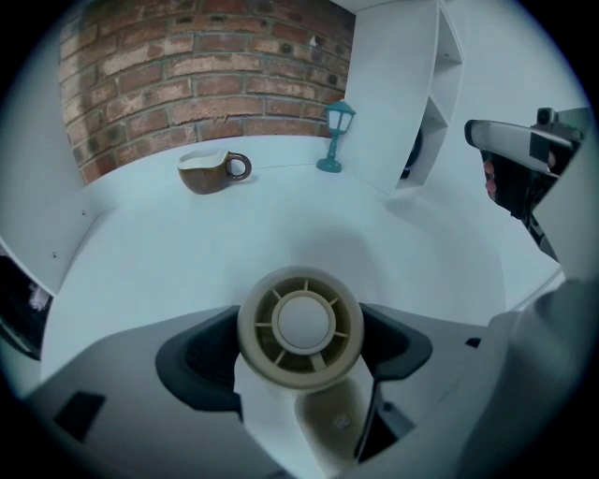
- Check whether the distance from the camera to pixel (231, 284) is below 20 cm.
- Yes
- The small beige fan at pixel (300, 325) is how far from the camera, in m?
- Roughly 0.073 m.
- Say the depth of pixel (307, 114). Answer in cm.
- About 38.2 cm from the camera.
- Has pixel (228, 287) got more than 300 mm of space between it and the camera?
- No
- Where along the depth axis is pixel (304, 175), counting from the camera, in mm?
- Estimated at 335 mm.
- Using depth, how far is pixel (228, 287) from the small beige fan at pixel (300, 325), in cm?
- About 9.5 cm apart.
